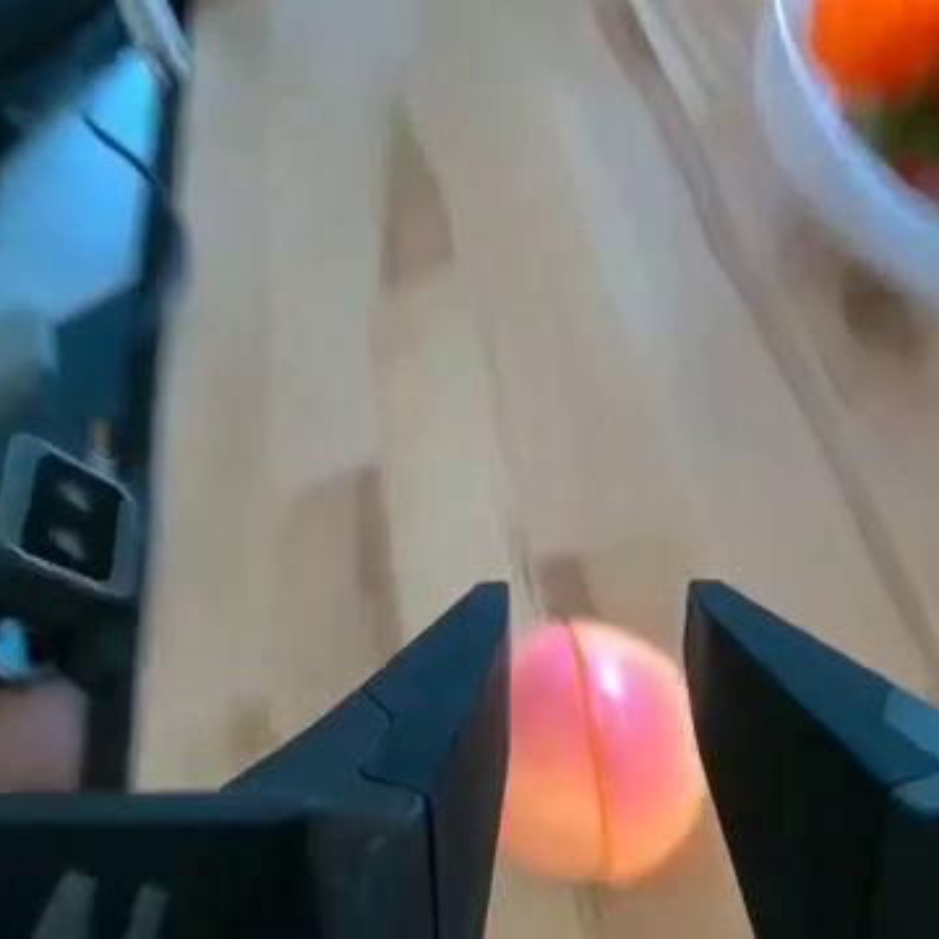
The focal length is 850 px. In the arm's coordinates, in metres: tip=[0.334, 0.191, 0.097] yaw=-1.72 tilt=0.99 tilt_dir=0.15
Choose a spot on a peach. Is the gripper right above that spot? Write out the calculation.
Peach: pixel (596, 757)
Spot straight below the gripper: (759, 785)
Offset right in the image ≈ -0.022 m
Offset up in the image ≈ -0.002 m
Image right, in the arm's axes = (cos(yaw), sin(yaw)) = (cos(-1.72), sin(-1.72)) = (-0.149, -0.989)
Image up, in the arm's axes = (-sin(yaw), cos(yaw)) = (0.989, -0.149)
Move = offset right · image right + offset up · image up = -0.022 · (-0.149, -0.989) + (-0.002) · (0.989, -0.149) = (0.001, 0.022) m
Target = tip + move = (0.334, 0.191) + (0.001, 0.022) = (0.335, 0.213) m
Length of the move = √(0.001² + 0.022²) = 0.022 m
Lined up (within 0.02 m)? 0.022 ≥ 0.02, so no
